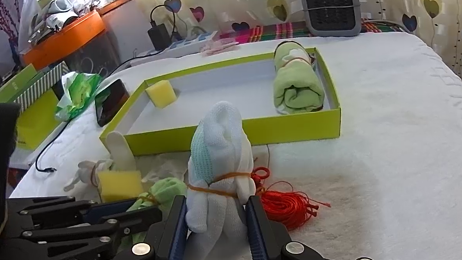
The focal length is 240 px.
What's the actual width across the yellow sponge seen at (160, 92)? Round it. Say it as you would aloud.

Four centimetres

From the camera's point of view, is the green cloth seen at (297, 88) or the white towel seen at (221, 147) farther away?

The green cloth

